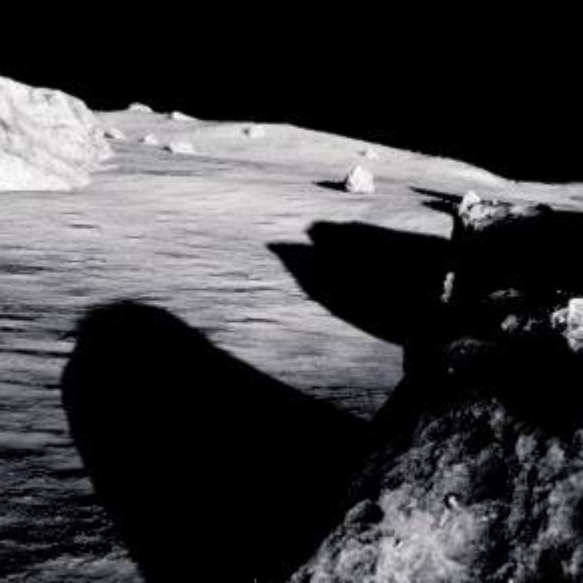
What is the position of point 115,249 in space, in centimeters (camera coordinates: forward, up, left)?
(3060, 164, 762)

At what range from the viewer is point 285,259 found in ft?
107

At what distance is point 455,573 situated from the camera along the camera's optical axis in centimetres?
315

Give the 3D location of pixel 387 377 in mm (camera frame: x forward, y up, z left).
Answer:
(16330, -2295, -2574)

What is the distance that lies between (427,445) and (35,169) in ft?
139

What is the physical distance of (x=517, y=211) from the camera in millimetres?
19106

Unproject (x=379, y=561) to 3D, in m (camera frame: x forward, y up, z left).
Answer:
(3.40, -1.52, -0.50)

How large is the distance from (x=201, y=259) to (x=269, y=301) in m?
6.43

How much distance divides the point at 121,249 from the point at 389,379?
18194mm

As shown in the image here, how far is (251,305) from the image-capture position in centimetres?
2458

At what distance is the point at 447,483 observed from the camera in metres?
3.64

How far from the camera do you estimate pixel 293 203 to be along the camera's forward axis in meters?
42.5

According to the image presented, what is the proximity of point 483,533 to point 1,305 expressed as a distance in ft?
63.1

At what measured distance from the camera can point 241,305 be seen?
24.4 meters

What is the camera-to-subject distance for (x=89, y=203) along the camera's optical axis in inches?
1563

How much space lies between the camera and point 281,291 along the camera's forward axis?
89.8ft

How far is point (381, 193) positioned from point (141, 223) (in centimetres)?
1860
